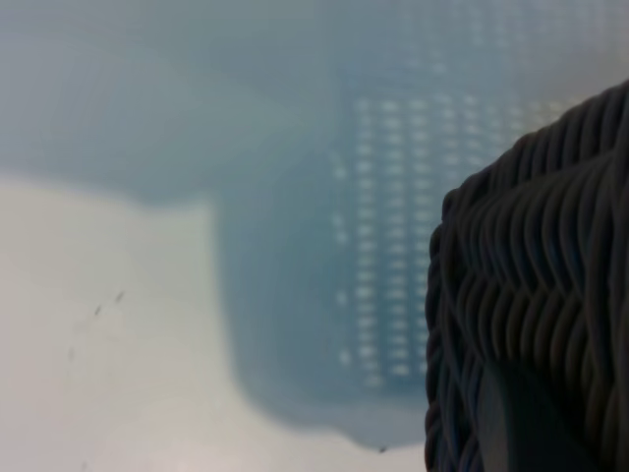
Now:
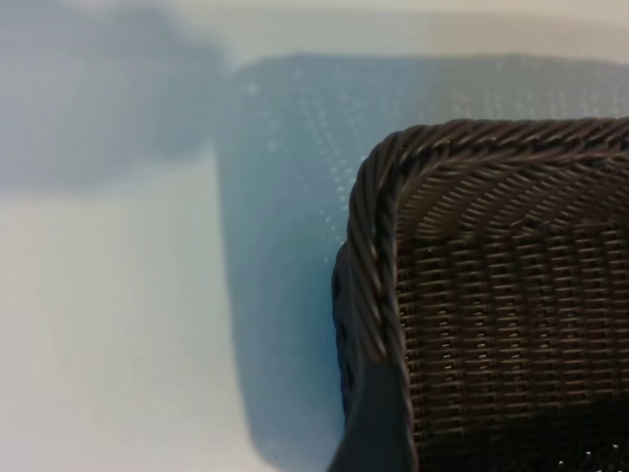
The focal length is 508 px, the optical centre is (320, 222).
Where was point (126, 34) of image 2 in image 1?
out of view
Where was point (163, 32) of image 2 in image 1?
out of view
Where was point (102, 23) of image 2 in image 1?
out of view
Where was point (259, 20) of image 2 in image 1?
out of view
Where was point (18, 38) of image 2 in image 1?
out of view
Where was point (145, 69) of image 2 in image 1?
out of view
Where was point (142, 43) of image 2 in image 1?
out of view
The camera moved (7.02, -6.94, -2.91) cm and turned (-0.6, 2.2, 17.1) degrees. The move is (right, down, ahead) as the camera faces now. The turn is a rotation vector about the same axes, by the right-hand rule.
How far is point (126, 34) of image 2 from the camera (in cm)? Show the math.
Match in image 1: out of view, so can't triangulate
Estimated depth ≈ 21.1 cm
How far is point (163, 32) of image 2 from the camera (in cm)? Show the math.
Match in image 1: out of view, so can't triangulate
Estimated depth ≈ 21.6 cm
